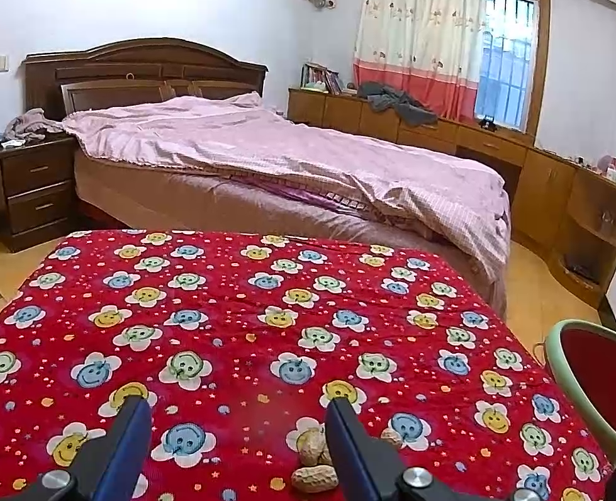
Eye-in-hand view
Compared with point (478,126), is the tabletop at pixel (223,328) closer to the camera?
yes
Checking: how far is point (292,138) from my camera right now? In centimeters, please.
about 196.8 centimeters
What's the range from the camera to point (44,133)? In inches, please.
about 59.5 inches
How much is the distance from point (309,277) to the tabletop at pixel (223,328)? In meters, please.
about 0.148 meters
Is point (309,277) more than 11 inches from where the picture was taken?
yes
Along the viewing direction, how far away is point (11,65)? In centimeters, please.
about 141.9 centimeters
